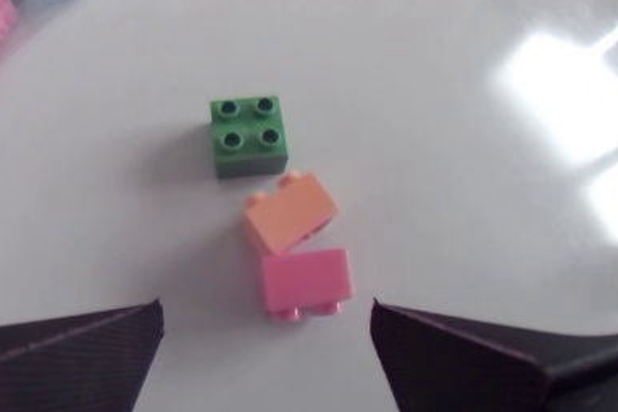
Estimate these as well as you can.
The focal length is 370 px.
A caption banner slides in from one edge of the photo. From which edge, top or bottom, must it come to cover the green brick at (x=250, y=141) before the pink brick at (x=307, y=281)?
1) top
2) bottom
1
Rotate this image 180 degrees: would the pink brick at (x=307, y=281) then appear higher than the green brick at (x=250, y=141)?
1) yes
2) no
1
